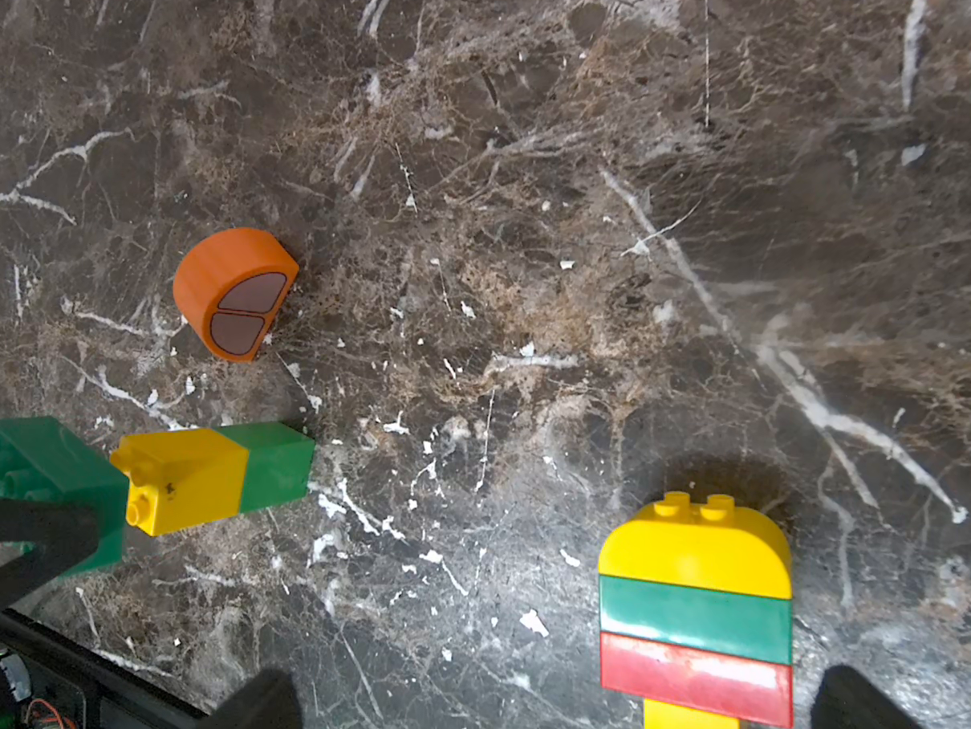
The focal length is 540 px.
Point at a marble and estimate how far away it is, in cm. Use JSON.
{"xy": [839, 217], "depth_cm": 18.7}
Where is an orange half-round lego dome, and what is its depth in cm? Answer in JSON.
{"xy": [234, 277], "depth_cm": 26.9}
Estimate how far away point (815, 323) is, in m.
0.191
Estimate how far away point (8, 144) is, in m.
0.421
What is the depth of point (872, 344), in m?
0.184
